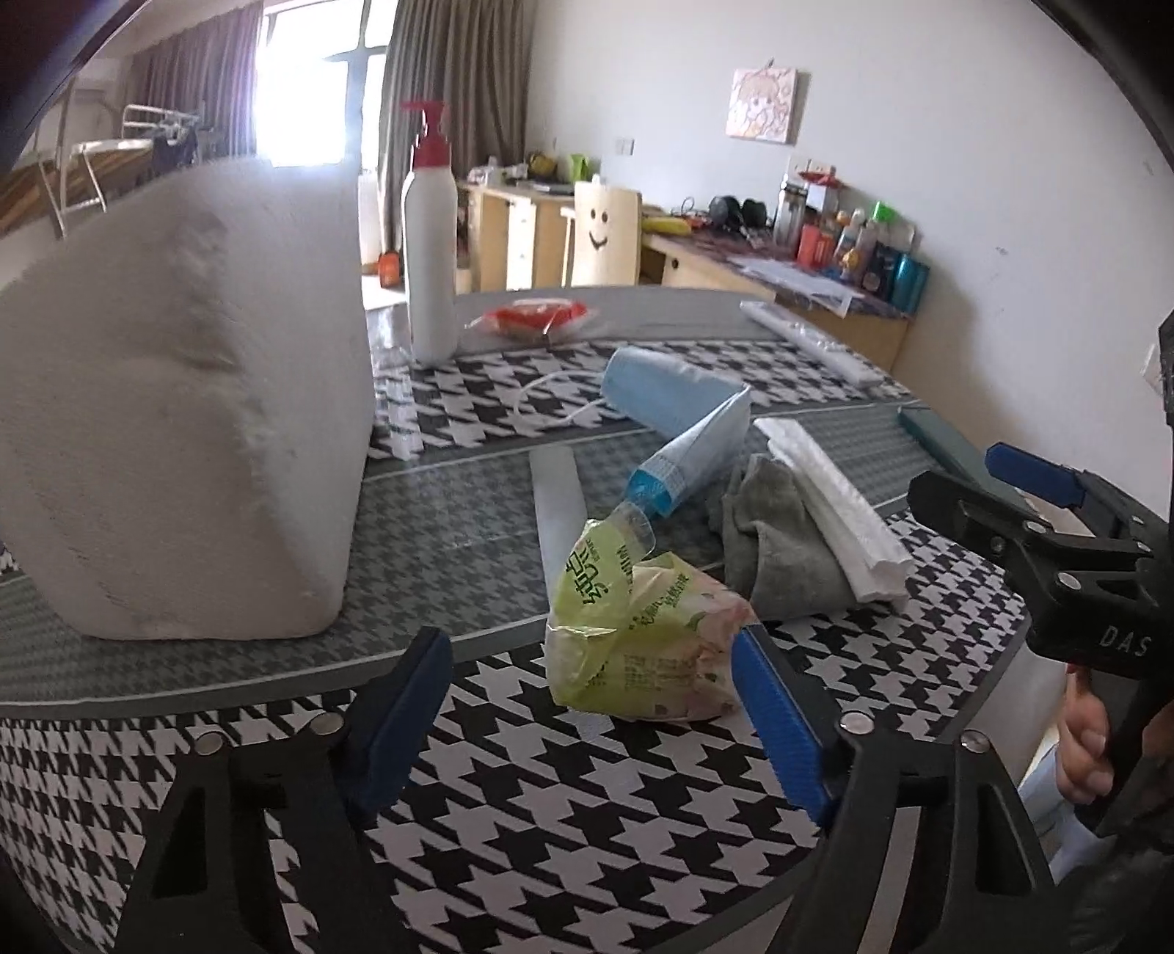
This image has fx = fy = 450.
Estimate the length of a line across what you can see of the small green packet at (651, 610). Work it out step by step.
True size: about 5.8 cm
Edge pixels: (627, 720), (665, 552)
Size in pixels = sqrt((665 - 627)^2 + (720 - 552)^2) = 172 px
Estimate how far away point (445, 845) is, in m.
0.105
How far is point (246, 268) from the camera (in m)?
0.076
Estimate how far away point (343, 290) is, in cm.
16.7
